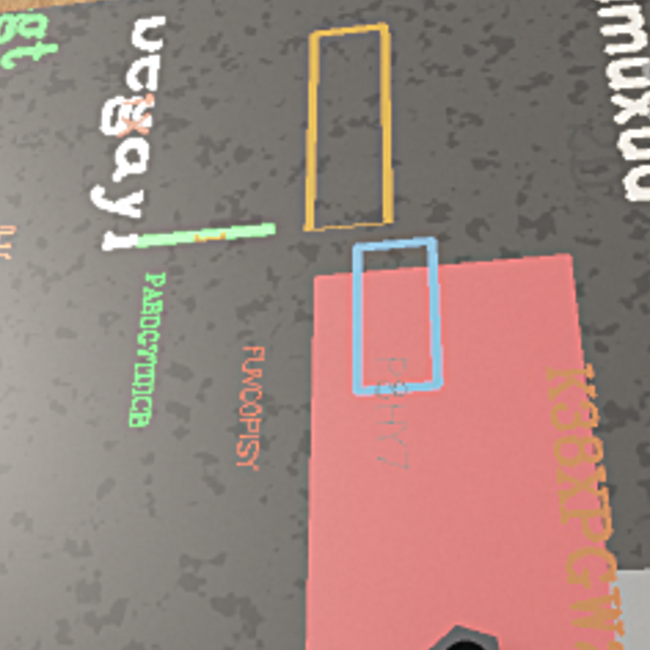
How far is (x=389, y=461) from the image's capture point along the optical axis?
332 millimetres

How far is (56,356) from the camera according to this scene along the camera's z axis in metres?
0.375

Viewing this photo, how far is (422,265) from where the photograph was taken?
0.371 m

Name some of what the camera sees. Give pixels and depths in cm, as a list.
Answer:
- nut (477, 645): 28.8 cm

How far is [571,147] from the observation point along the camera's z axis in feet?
1.276

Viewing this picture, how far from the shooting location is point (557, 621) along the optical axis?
0.296 m

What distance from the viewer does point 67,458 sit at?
352 millimetres
